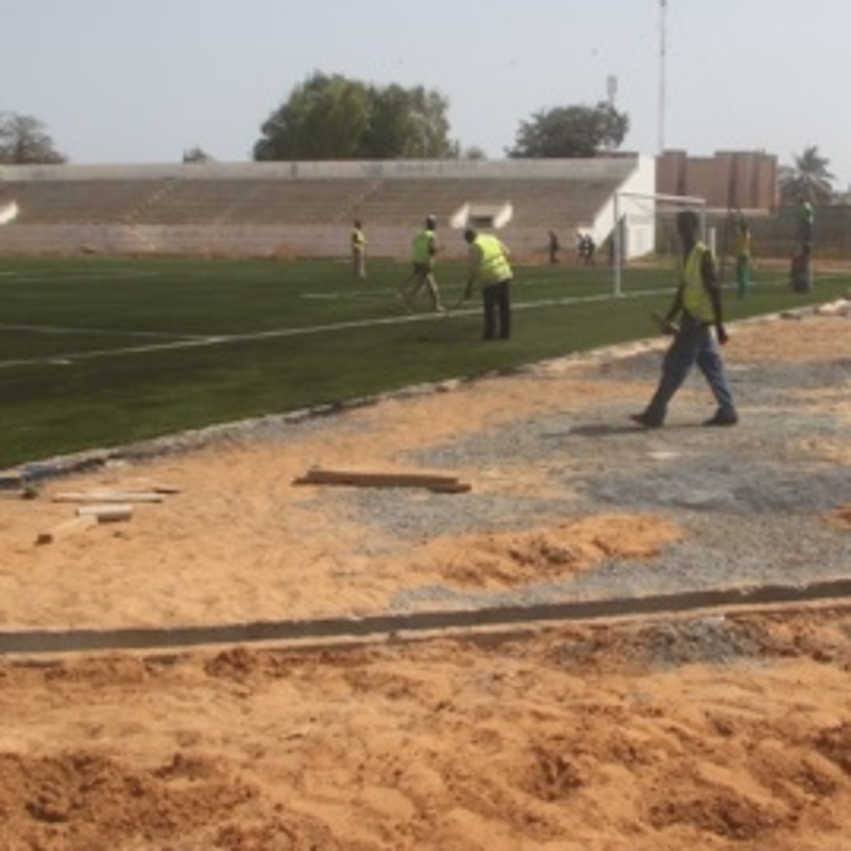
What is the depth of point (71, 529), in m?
7.473
